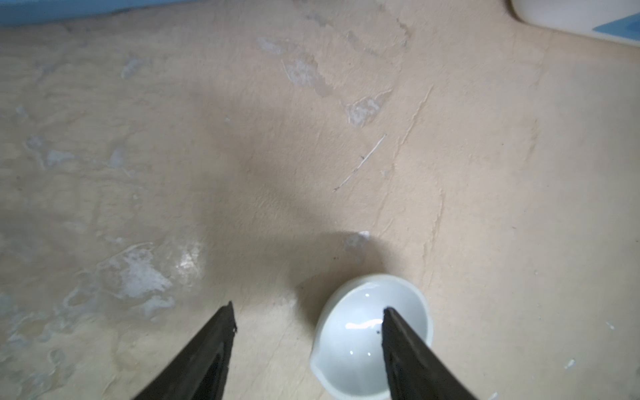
Q: How far does the arm still need to advance before the fingertips are even with the small white bowl located at (x=360, y=332)?
A: 1.6 centimeters
Q: Looking at the wrist camera feed, what's the up/down separation between the small white bowl located at (x=360, y=332) and the gripper's pointing line?
A: down 3.2 centimeters
Q: To center the gripper on the small white bowl located at (x=360, y=332), go left or right?
A: right
